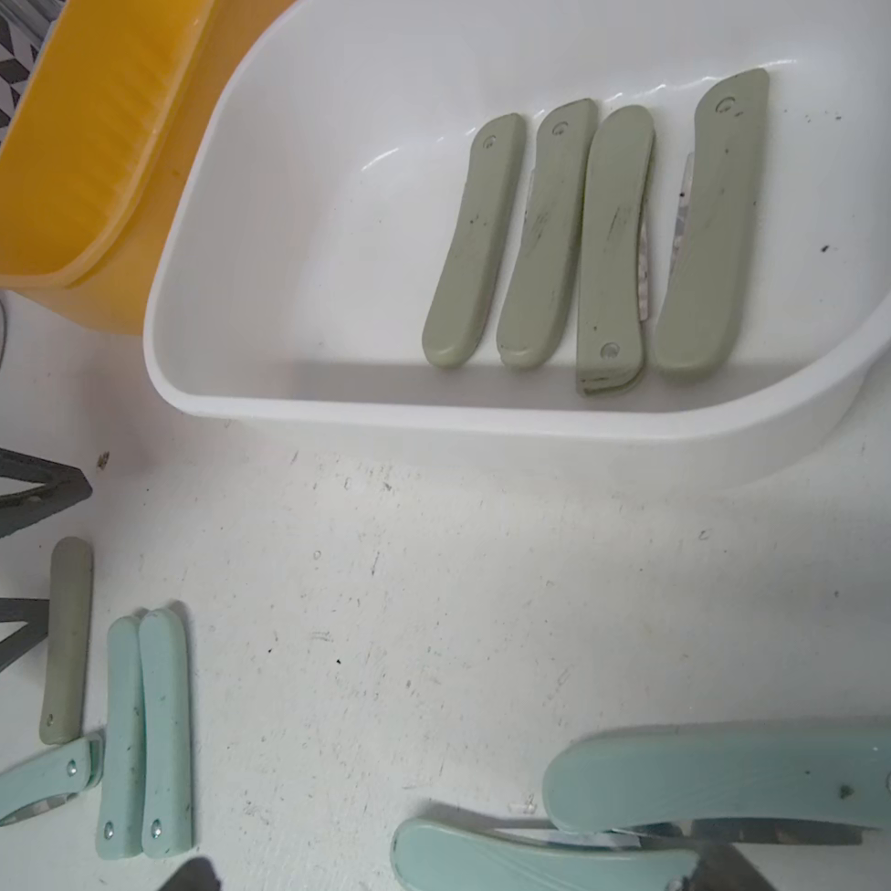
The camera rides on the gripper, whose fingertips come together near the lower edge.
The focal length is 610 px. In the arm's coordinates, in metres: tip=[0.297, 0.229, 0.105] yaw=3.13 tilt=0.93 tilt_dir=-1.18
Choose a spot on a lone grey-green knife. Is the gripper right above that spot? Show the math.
Lone grey-green knife: pixel (69, 646)
Going straight down, the gripper lands at: (574, 846)
Gap right in the image ≈ -0.239 m
Gap up in the image ≈ 0.071 m
Image right, in the arm's axes = (cos(yaw), sin(yaw)) = (cos(3.13), sin(3.13)) = (-1.000, 0.012)
Image up, in the arm's axes = (-sin(yaw), cos(yaw)) = (-0.012, -1.000)
Move = gap right * image right + gap up * image up = -0.239 * (-1.000, 0.012) + 0.071 * (-0.012, -1.000) = (0.238, -0.074) m
Target = tip + move = (0.297, 0.229) + (0.238, -0.074) = (0.535, 0.155) m
Length of the move = sqrt(0.238^2 + (-0.074)^2) = 0.249 m
Lined up (within 0.02 m)? 0.249 >= 0.02, so no
